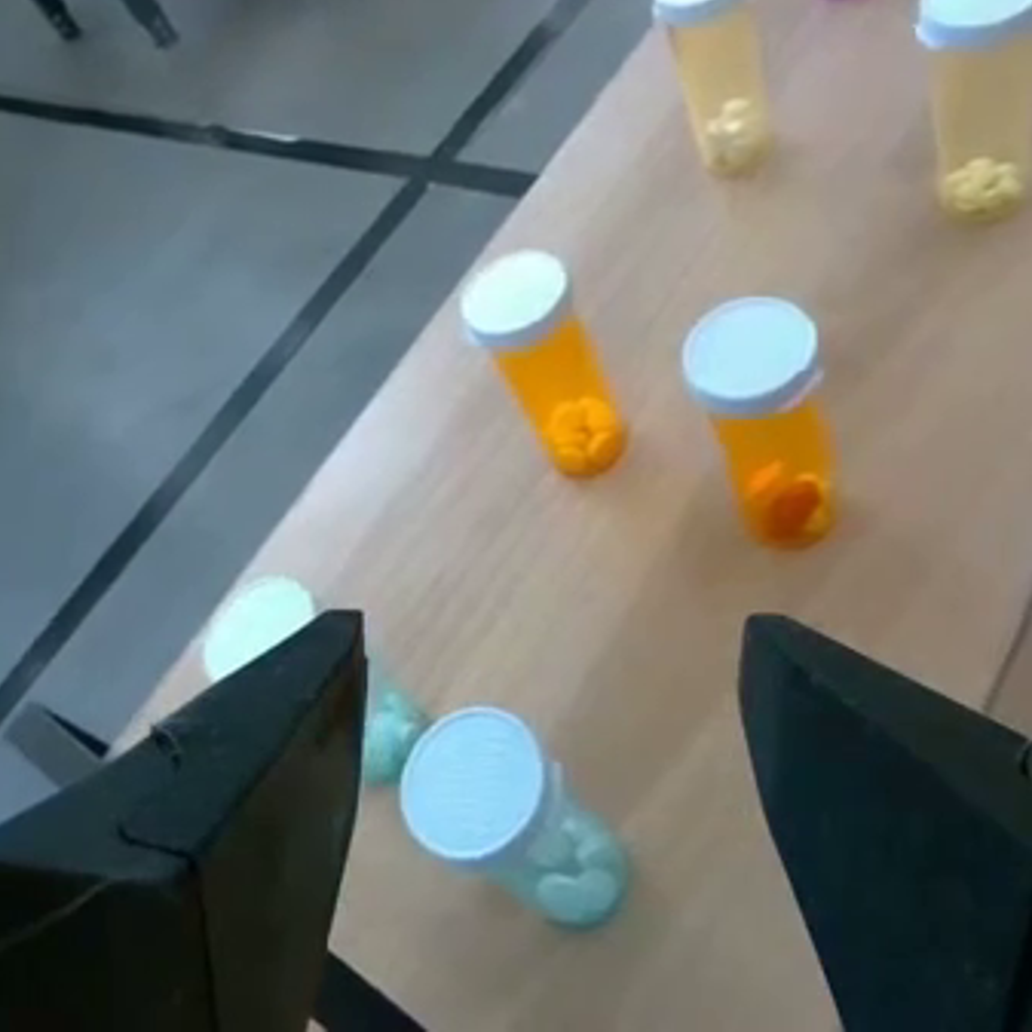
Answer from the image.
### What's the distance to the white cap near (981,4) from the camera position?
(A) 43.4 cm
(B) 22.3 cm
(B)

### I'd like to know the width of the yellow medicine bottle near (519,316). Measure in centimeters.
2.2 cm

